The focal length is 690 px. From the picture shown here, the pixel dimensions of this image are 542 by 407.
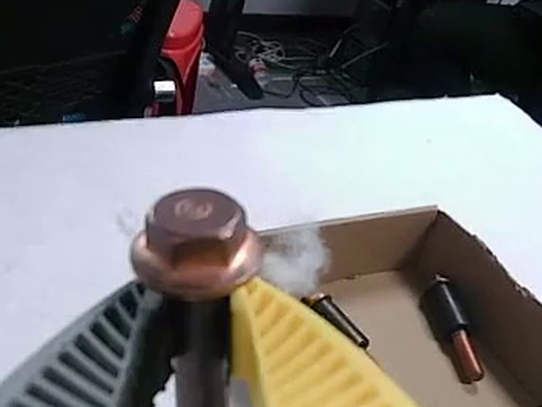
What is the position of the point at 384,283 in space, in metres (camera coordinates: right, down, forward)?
(0.072, 0.051, 0.446)

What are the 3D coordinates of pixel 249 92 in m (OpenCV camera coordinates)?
(-0.069, -0.354, 2.203)

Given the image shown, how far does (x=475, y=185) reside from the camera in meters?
0.59

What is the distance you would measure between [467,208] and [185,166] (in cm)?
22.4

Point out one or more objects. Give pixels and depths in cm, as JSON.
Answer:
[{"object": "bolt", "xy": [201, 397], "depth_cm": 12.6}]

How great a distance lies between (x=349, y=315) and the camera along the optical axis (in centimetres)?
41.2

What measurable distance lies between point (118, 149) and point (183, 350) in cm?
39.7

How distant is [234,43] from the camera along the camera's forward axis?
2441mm

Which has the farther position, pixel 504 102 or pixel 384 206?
pixel 504 102

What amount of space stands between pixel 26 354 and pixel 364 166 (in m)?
0.32

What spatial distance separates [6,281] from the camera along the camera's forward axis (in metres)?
0.37

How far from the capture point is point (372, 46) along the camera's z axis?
2.37 meters

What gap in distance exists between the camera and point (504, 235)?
0.53 meters

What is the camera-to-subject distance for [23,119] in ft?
2.39

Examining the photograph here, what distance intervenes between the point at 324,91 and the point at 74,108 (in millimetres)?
1616

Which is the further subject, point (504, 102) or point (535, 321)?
point (504, 102)

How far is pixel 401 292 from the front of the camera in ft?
1.45

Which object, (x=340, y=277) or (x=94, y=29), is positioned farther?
(x=94, y=29)
